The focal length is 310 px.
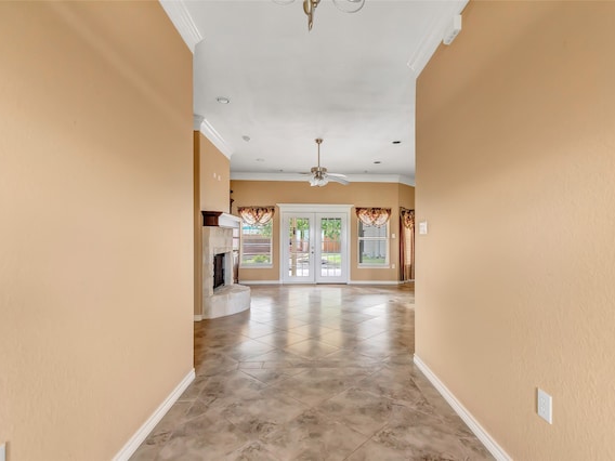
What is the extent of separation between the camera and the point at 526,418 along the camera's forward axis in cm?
149

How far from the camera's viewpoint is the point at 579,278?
120 centimetres

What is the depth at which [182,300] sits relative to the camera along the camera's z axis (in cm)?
255

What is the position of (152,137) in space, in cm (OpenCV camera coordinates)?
(-101, -60, 208)

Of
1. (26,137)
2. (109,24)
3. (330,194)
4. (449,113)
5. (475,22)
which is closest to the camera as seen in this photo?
(26,137)

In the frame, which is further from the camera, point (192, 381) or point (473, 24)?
point (192, 381)

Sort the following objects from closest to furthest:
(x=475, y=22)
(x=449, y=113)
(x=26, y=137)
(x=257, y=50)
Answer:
(x=26, y=137), (x=475, y=22), (x=449, y=113), (x=257, y=50)

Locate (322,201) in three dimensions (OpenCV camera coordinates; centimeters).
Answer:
(42, -78, 852)

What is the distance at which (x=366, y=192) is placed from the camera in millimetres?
8581

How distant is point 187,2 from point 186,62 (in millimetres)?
428

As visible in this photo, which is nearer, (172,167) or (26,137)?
(26,137)

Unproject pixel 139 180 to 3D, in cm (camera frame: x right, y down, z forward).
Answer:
(-101, -30, 193)

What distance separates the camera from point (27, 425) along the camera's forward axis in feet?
3.94

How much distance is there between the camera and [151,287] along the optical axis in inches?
81.6

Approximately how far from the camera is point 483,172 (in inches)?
74.8

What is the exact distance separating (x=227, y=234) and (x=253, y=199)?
110 inches

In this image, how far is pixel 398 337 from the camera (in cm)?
387

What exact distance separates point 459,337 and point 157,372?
82.4 inches

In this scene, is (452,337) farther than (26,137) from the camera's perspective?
Yes

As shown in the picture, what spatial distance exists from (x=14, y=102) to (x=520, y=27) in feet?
7.34

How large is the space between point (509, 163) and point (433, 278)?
126 centimetres

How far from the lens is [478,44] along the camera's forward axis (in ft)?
6.45

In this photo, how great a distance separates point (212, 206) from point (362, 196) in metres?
4.48
